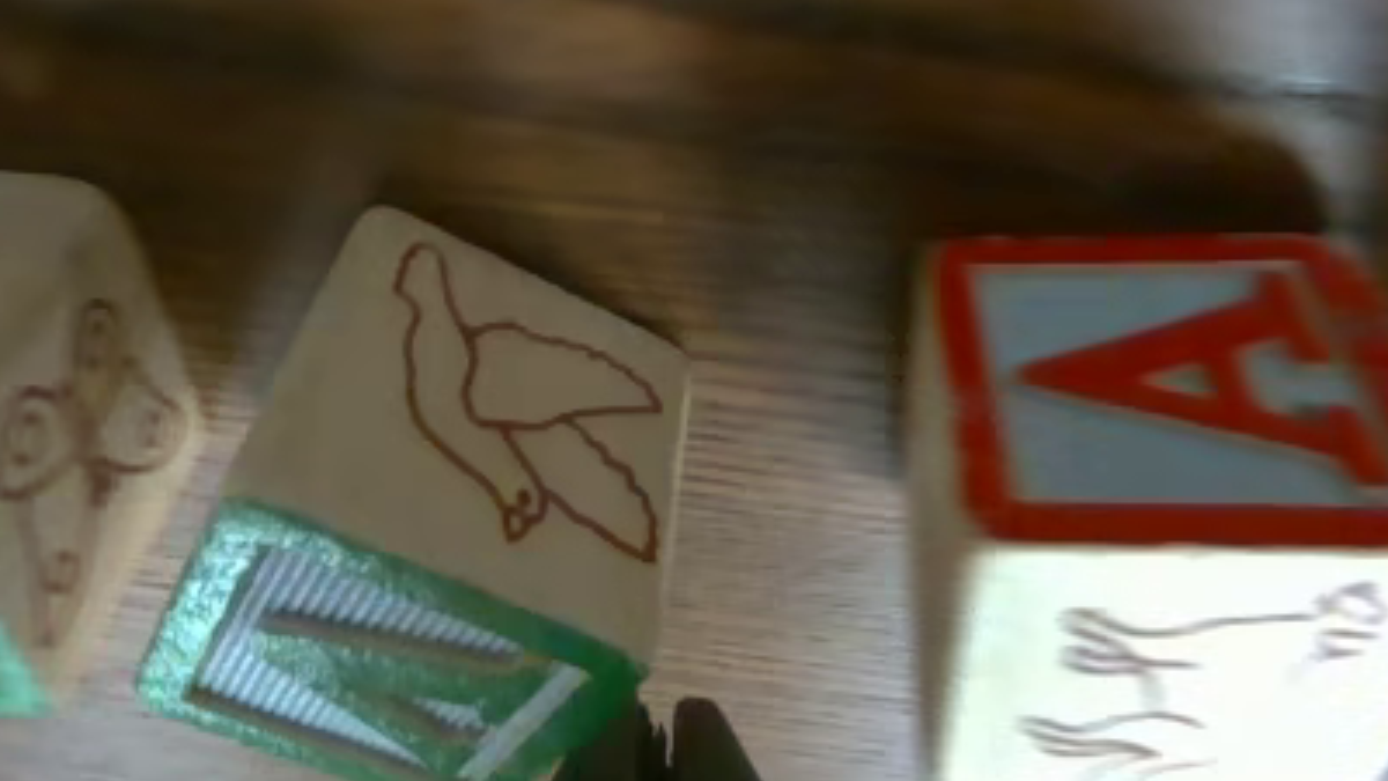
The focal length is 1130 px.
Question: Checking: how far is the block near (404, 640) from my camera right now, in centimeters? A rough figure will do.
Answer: Approximately 8 cm.

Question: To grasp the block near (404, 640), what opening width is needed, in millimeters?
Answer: Approximately 30 mm.

